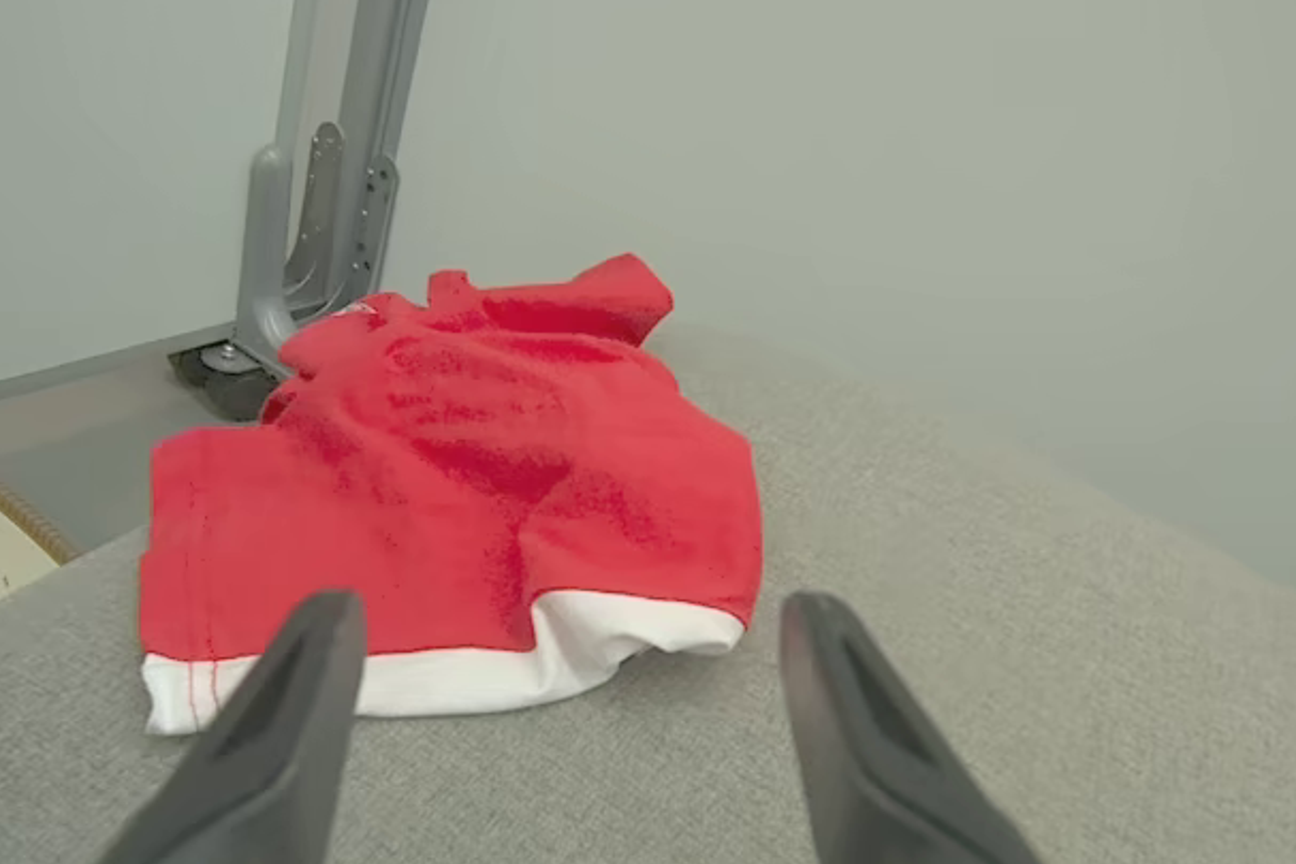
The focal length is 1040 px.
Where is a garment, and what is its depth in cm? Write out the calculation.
Position in the image: (485, 476)
Edge pixels: (151, 519), (753, 467)
Apparent span = sqrt((753 - 151)^2 + (519 - 467)^2) = 604 px
True span: about 19.0 cm
Distance = focal length * true span / apparent span = 1040 * 19.0 / 604 = 32.7 cm
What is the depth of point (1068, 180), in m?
0.713
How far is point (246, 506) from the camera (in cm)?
33.0
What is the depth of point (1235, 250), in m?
0.680
